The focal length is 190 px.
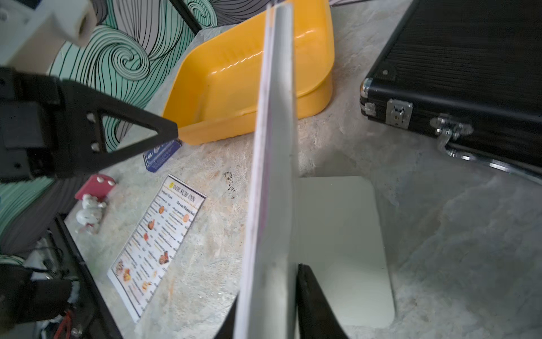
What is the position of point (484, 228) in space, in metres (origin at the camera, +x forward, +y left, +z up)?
(0.188, -0.207, -0.057)

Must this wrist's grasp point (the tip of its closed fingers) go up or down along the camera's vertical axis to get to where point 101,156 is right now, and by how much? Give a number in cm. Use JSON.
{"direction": "up", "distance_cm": 5.9}

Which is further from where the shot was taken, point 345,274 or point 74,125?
point 345,274

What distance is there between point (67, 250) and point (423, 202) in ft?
2.313

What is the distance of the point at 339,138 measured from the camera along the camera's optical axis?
289 millimetres

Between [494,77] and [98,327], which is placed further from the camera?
[98,327]

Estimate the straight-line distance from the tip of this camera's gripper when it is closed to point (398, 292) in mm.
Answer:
172

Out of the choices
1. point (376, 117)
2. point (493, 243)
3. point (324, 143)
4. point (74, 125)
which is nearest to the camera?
point (74, 125)

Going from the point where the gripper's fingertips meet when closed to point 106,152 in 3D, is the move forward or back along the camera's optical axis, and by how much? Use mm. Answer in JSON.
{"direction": "forward", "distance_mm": 66}

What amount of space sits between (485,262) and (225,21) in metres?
0.814

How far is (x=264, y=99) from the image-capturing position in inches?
2.61

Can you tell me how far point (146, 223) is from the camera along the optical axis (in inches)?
15.10

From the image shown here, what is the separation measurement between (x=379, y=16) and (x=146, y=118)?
1.409ft

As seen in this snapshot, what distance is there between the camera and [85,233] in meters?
0.458

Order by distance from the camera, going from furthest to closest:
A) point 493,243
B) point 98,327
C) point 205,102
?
point 205,102 → point 98,327 → point 493,243

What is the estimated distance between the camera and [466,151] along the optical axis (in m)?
0.207

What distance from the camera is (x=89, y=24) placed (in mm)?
167

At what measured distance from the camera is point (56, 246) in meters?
0.465

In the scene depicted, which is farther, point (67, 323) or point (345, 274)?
point (67, 323)

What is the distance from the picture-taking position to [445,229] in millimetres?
200

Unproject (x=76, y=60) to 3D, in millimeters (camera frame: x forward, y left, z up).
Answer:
(519, 546, 272)

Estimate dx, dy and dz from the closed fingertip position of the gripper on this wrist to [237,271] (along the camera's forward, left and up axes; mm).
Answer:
(170, 54, -84)

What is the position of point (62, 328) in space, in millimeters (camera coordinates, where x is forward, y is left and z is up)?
(328, 368, -257)

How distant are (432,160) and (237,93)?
380mm

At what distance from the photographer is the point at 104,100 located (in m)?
0.166

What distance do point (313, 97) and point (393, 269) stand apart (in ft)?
0.753

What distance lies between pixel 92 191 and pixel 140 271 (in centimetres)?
28.4
